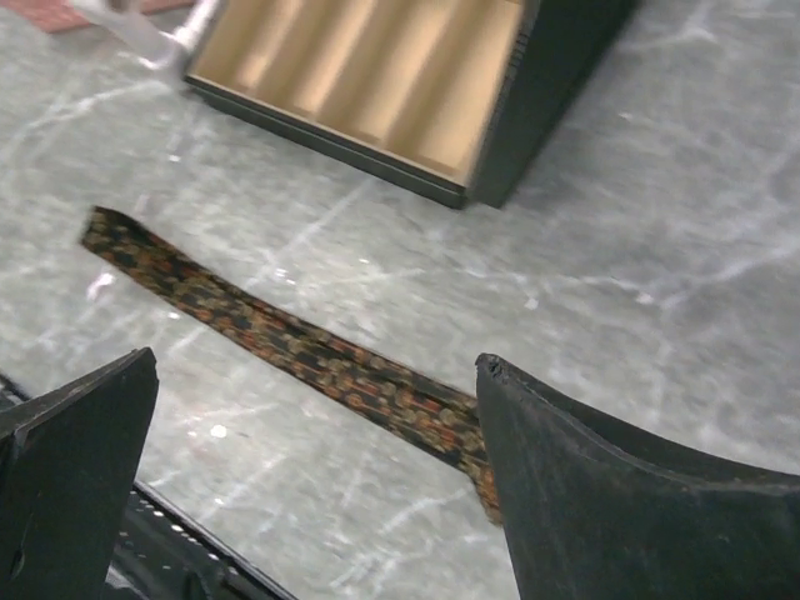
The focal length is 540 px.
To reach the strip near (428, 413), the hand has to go right.
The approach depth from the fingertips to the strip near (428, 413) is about 10.6 cm.
